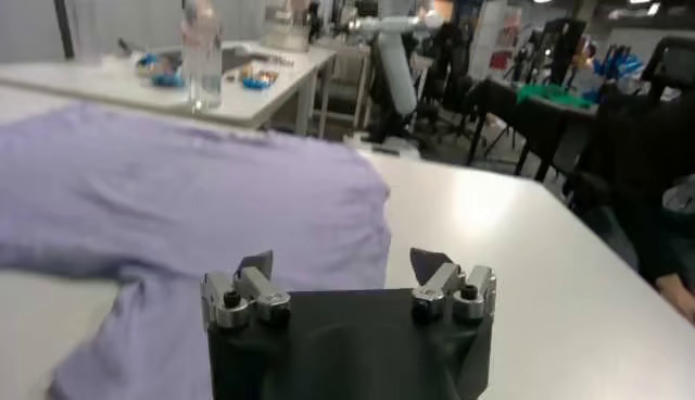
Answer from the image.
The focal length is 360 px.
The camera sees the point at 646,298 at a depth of 430 mm.
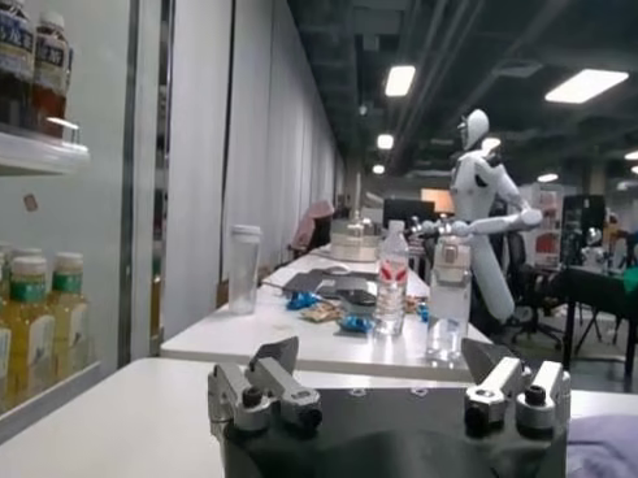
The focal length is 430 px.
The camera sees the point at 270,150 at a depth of 4404 mm.
